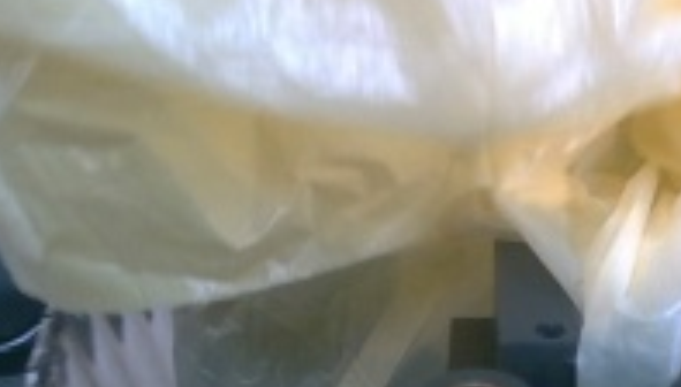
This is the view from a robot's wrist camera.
Pixel 499,381 vs pixel 413,205: is the first one farther from the camera? Answer in JSON. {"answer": false}
Pixel 668,63 vs pixel 212,274: is the first one farther from the camera? Answer in JSON. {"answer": false}
From the camera, how far is the bag seen at 447,39 (centimetres)? Answer in JSON. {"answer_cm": 8.5}
How far do you reckon the bag seen at 447,39 is from pixel 499,381 (centimetres)? Answer in JSON. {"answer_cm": 3.8}
Need depth of pixel 658,157 from the camera. (in centimetres) Answer in JSON. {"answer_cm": 9.4}
For the log: distance between pixel 413,205 and pixel 658,157 (centimetres)? Answer in JSON. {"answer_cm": 3.3}
